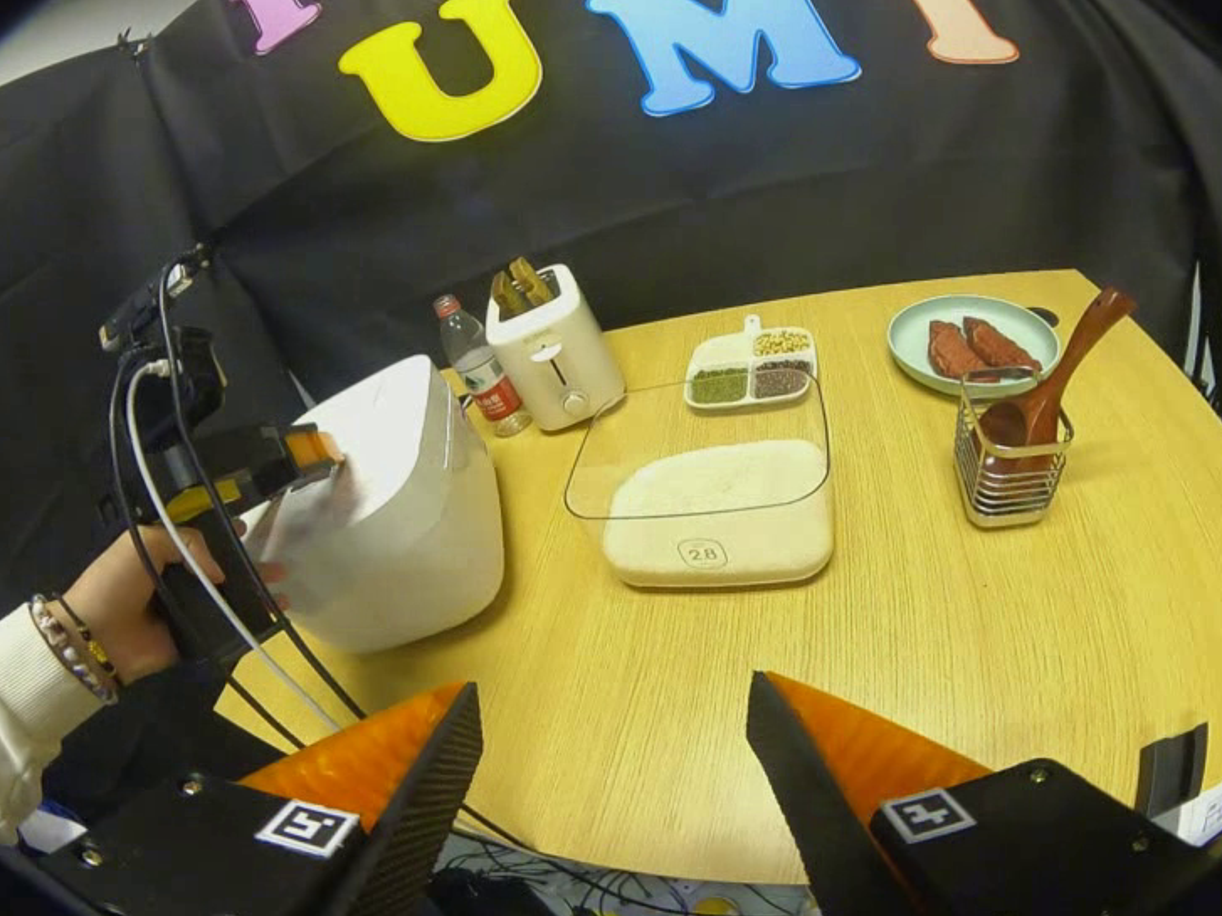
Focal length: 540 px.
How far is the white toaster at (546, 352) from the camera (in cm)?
61.0
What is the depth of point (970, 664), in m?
0.264
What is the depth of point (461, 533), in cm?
42.1
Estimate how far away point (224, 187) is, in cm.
70.7
